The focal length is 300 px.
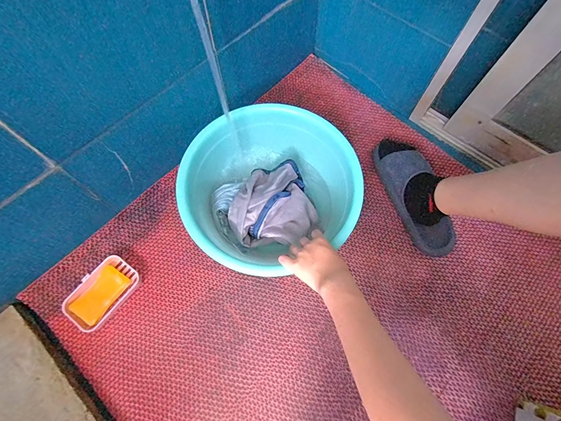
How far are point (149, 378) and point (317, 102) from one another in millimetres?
700

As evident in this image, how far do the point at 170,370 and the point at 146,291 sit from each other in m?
0.155

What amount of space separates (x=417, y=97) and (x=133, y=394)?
845mm

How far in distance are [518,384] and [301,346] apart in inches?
15.44

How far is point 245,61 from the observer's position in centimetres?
77.3

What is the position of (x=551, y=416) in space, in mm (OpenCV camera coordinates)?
(428, 324, 477)

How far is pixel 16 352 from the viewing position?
0.528 meters

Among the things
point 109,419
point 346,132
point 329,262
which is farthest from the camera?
point 346,132

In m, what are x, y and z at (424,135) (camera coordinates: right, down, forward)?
(0.351, -0.182, 0.736)

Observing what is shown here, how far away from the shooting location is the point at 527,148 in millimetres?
615

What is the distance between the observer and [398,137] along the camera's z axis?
0.728m

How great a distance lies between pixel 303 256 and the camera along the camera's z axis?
46.9 cm

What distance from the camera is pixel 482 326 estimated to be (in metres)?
0.584

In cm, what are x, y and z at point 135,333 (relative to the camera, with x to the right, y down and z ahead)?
(-27.6, 23.4, 57.5)

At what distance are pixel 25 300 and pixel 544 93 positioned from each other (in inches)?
39.85

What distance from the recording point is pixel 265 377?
555mm

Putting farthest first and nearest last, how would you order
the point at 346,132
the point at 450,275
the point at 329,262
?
the point at 346,132, the point at 450,275, the point at 329,262

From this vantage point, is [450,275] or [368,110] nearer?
[450,275]

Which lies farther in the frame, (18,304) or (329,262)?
(18,304)

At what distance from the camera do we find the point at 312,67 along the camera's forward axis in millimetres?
794

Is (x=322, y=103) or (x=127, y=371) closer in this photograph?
(x=127, y=371)

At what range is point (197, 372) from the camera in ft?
1.824

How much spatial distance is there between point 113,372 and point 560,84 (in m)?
0.930
